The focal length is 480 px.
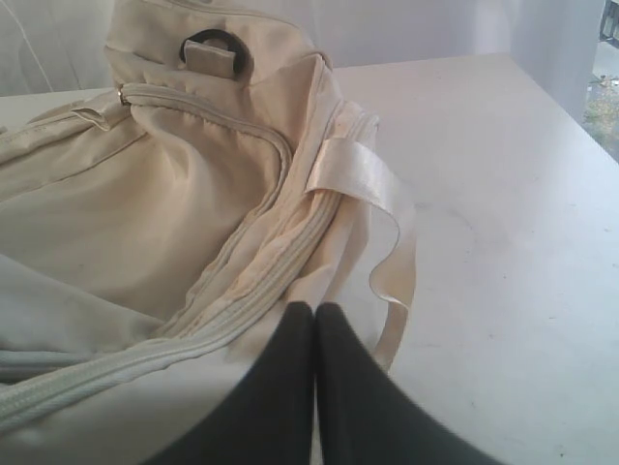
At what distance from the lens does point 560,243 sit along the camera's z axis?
0.363m

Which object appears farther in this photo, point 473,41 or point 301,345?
point 473,41

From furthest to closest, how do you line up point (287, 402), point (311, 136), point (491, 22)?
point (491, 22)
point (311, 136)
point (287, 402)

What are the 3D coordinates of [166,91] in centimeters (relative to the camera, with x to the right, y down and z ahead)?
(-10.3, -8.8, 34.9)

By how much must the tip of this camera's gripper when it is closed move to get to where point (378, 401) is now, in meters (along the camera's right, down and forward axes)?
(0.009, -0.004, -0.045)

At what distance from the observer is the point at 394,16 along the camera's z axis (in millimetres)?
717

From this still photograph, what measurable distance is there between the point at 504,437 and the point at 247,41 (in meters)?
0.298

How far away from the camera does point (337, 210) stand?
24.8 centimetres

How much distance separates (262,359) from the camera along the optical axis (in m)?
0.088

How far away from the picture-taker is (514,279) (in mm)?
340

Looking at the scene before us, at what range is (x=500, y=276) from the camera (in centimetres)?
34.3

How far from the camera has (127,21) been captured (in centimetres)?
37.0

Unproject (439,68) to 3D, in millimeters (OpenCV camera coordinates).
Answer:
(181, -199, 662)

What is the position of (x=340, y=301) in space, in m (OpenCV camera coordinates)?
(0.023, 0.063, 0.336)

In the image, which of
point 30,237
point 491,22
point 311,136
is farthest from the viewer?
point 491,22

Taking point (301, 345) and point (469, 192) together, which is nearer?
point (301, 345)

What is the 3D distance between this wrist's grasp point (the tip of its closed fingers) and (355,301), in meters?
0.219

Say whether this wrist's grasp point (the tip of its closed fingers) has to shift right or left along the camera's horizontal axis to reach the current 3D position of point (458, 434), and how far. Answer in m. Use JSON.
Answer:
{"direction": "right", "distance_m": 0.079}

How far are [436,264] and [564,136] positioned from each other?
9.34 inches

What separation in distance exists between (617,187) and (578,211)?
0.053 meters

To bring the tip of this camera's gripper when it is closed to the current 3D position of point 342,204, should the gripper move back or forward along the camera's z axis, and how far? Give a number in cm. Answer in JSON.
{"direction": "forward", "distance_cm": 13.2}

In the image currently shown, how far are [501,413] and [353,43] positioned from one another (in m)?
0.605

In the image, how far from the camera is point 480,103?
1.850 feet

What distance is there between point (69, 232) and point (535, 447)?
13.16 inches

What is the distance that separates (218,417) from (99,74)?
0.813 meters

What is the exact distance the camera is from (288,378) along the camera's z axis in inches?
3.25

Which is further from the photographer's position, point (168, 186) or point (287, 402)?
point (168, 186)
